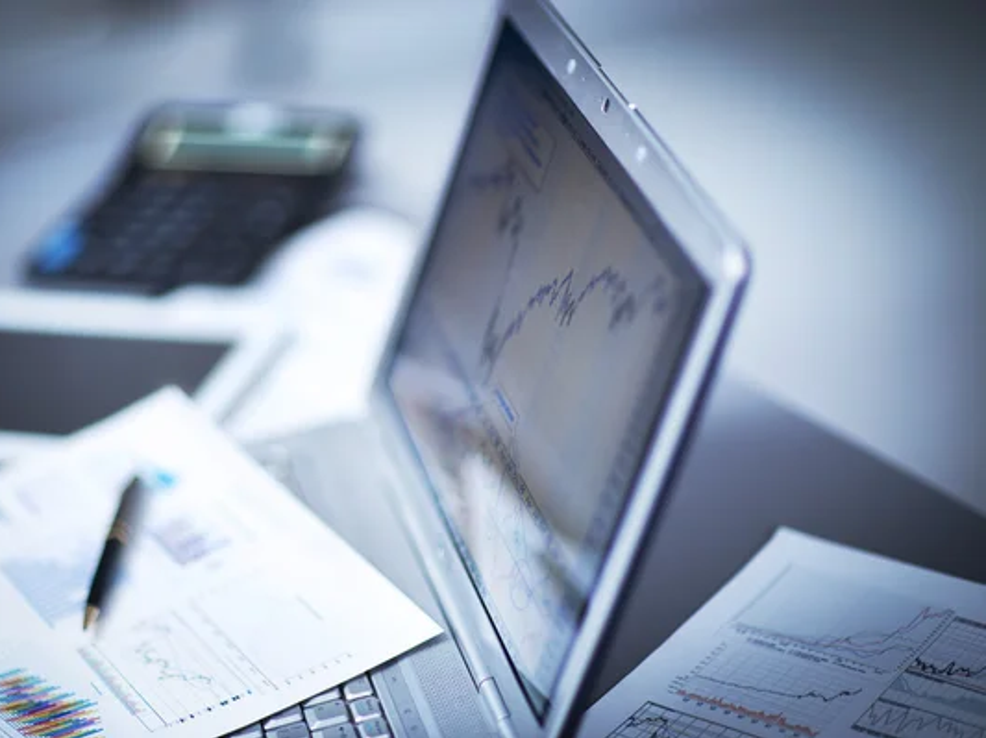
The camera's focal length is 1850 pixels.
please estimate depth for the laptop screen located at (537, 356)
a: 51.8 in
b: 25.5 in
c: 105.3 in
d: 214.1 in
b

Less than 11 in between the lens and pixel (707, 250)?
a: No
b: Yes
a

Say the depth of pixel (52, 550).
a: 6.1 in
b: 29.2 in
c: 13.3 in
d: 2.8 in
b

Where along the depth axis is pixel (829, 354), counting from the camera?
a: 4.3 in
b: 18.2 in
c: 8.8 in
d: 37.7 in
d

